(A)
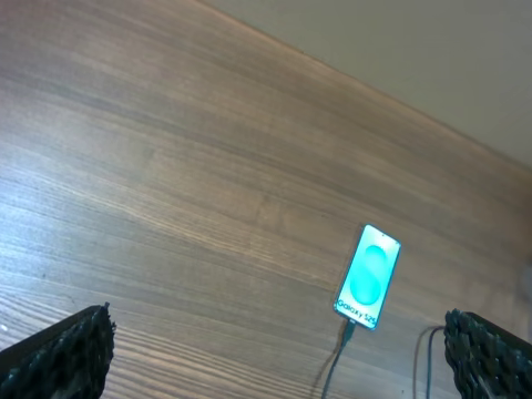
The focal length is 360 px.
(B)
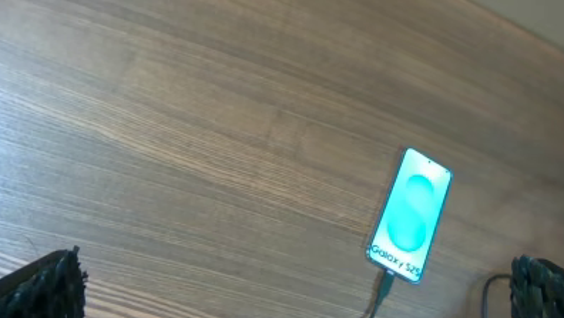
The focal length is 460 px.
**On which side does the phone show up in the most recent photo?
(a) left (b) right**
b

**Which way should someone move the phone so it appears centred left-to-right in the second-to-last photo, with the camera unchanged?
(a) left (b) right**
a

